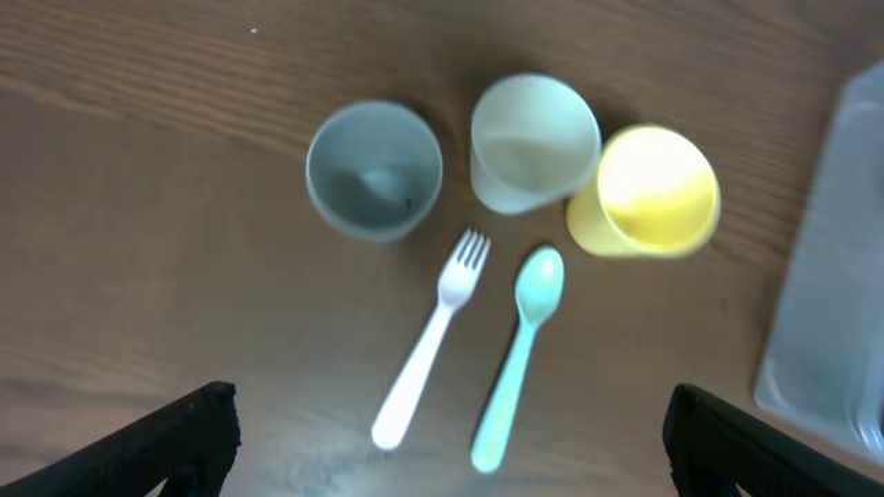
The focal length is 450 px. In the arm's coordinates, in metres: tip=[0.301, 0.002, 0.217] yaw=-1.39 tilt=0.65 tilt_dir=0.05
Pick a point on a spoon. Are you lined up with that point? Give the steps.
Spoon: pixel (542, 275)
Where the gripper would land if lowered vertically: (411, 357)
Error right in the image ≈ 0.094 m
Error up in the image ≈ 0.059 m
Image right, in the arm's axes = (cos(yaw), sin(yaw)) = (cos(-1.39), sin(-1.39)) = (0.180, -0.984)
Image up, in the arm's axes = (-sin(yaw), cos(yaw)) = (0.984, 0.180)
Move = error right × image right + error up × image up = 0.094 × (0.180, -0.984) + 0.059 × (0.984, 0.180) = (0.075, -0.082) m
Target = tip + move = (0.301, 0.002) + (0.075, -0.082) = (0.376, -0.080) m
Distance to move = √(0.075² + (-0.082)²) = 0.111 m
Lined up (within 0.02 m)? 0.111 ≥ 0.02, so no
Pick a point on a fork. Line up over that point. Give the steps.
Fork: pixel (464, 264)
Where the gripper would land if lowered vertically: (411, 357)
Error right in the image ≈ 0.038 m
Error up in the image ≈ 0.067 m
Image right, in the arm's axes = (cos(yaw), sin(yaw)) = (cos(-1.39), sin(-1.39)) = (0.180, -0.984)
Image up, in the arm's axes = (-sin(yaw), cos(yaw)) = (0.984, 0.180)
Move = error right × image right + error up × image up = 0.038 × (0.180, -0.984) + 0.067 × (0.984, 0.180) = (0.073, -0.025) m
Target = tip + move = (0.301, 0.002) + (0.073, -0.025) = (0.374, -0.023) m
Distance to move = √(0.073² + (-0.025)²) = 0.077 m
Lined up before moving (within 0.02 m)? 0.077 ≥ 0.02, so no
